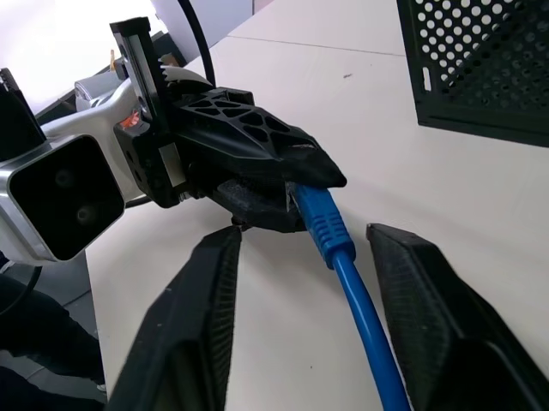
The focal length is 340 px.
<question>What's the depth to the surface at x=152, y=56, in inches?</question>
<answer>5.4 inches</answer>
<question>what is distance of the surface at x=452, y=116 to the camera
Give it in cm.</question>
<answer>24.2 centimetres</answer>
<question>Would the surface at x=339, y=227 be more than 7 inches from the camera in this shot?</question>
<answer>no</answer>
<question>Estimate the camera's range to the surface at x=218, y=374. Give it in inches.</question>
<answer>2.7 inches</answer>
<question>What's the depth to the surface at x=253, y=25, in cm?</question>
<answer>62.2 centimetres</answer>
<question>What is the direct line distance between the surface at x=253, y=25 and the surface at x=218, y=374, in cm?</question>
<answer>66.6 centimetres</answer>
